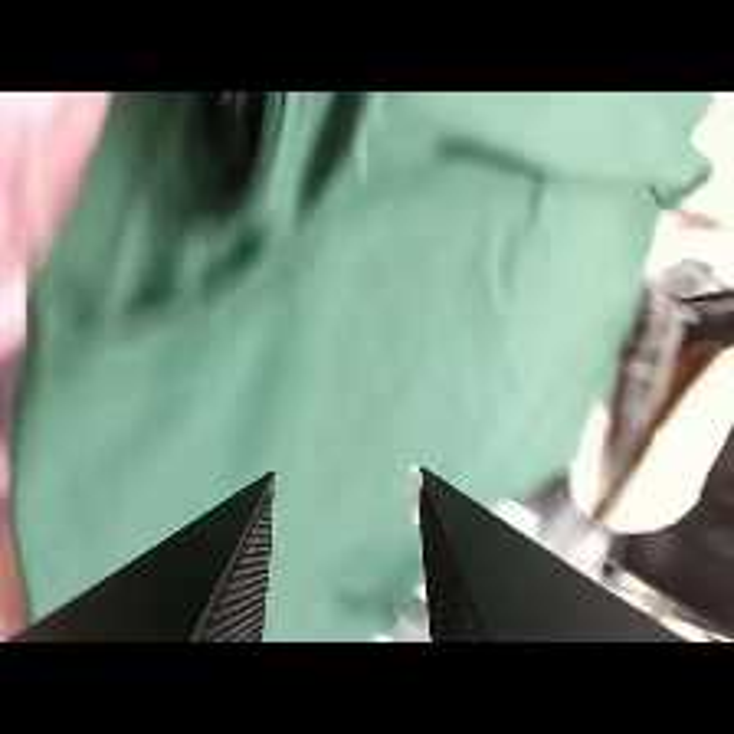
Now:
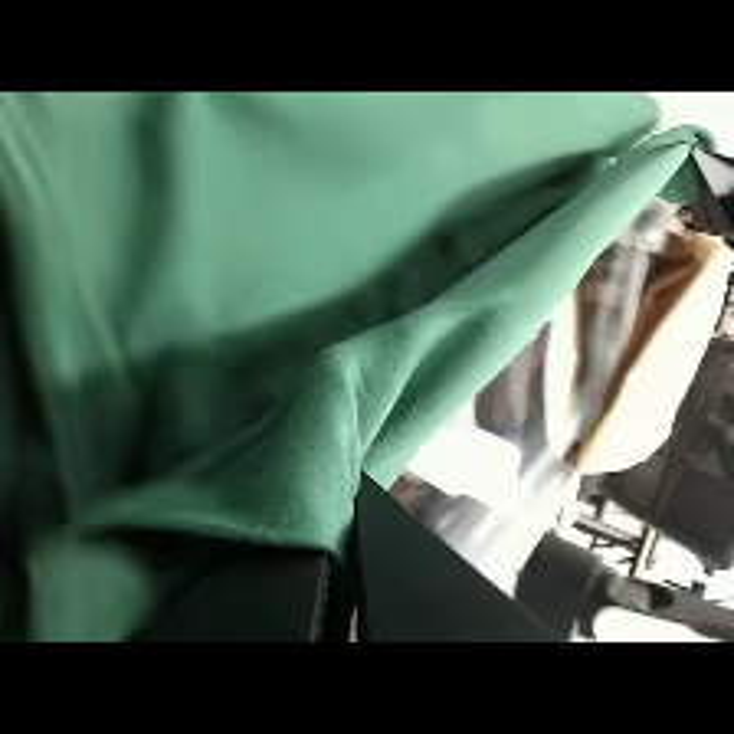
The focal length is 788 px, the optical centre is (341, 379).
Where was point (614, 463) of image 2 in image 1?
[641, 525]
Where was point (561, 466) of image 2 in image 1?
[589, 521]
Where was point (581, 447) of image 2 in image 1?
[606, 506]
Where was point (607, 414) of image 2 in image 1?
[635, 472]
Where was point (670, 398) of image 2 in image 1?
[701, 457]
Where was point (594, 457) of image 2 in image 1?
[620, 516]
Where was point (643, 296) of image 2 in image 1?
[679, 361]
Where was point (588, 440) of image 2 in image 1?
[612, 499]
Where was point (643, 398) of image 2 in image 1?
[671, 458]
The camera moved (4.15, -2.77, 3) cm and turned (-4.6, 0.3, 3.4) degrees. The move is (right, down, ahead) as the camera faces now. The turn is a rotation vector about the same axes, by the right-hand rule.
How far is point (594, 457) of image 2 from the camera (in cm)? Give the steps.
Same point in image 1: (620, 516)
Lens distortion: small
Without the rotation = (620, 516) rotated by (4.6, -0.3, -3.4) degrees = (618, 435)
Disparity in x = 618 - 594 = 24 px
Pixels from centre = 618 - 341 = 277 px
Depth = (focal length * move right - pixels from centre * move ahead) / disparity = (788 * 4.15 - 277 * 3) / 24 = (3270.2 - 831) / 24 = 2439.2 / 24 = 101.6 cm
